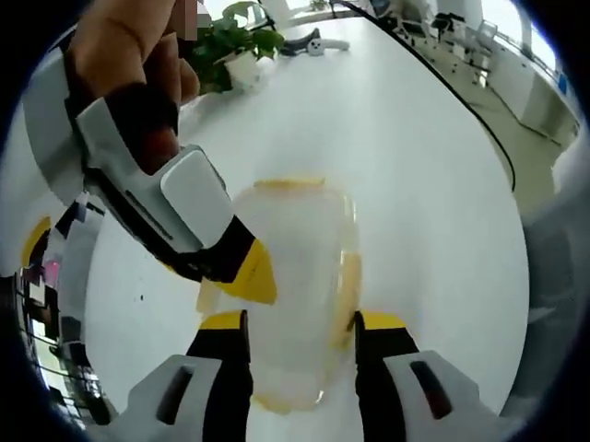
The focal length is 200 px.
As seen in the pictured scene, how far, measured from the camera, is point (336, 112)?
0.28 meters

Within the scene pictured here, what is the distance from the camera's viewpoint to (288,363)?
0.16m

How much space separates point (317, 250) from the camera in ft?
0.66

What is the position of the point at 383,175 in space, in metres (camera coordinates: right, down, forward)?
(0.098, -0.055, 0.212)

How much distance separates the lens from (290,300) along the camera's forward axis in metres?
0.19

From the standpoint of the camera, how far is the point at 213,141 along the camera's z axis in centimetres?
35.9

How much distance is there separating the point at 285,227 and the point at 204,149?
0.916ft

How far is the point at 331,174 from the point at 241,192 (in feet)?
0.41

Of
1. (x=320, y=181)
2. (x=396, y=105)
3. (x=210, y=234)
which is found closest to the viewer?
(x=210, y=234)

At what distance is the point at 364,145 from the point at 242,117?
0.27 m

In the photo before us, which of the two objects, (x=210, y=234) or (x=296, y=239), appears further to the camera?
(x=296, y=239)

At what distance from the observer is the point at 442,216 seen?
17.0 centimetres

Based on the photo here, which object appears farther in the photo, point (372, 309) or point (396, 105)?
point (396, 105)

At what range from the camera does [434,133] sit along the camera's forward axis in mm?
213

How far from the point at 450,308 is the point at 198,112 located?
0.72 meters

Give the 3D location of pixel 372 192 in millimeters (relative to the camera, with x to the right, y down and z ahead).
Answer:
(82, -33, 207)

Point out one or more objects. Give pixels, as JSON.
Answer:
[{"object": "yellow latch", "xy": [347, 287]}, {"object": "clear plastic food container", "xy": [295, 285]}]

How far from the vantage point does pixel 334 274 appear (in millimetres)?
185
